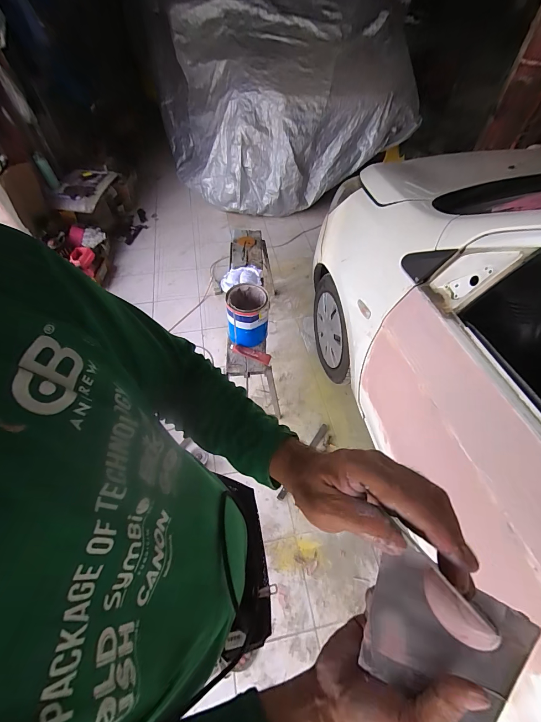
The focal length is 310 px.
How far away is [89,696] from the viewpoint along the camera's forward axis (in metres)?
0.191

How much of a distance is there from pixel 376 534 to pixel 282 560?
1252mm

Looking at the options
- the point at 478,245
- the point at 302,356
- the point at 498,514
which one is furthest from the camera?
the point at 302,356

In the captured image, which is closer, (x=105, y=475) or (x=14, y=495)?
(x=14, y=495)

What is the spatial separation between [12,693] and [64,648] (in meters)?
0.028

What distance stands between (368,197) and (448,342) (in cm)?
74.6

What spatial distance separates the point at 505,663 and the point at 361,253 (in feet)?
3.973

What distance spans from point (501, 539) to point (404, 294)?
2.064 feet

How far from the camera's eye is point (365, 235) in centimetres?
122.2

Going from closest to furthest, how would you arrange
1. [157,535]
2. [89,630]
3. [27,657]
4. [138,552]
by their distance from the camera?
[27,657]
[89,630]
[138,552]
[157,535]

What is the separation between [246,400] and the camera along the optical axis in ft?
1.224

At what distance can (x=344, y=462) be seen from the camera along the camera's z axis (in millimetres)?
241

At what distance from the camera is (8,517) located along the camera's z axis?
16.6 centimetres

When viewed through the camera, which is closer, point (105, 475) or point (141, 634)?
point (105, 475)

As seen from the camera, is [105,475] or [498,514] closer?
[105,475]

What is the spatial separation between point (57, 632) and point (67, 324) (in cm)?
18.9

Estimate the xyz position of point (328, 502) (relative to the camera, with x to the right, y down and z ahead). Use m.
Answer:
(0.044, 0.107, 0.237)

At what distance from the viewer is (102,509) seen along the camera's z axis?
0.708ft

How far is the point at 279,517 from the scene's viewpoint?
1.362m

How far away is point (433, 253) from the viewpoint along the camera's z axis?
2.737ft

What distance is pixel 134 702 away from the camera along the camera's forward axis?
22.4 centimetres

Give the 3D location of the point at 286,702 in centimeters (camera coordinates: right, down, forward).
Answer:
(1.4, 30.1, 27.6)

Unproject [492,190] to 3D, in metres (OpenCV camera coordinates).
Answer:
(0.720, -0.553, 1.013)
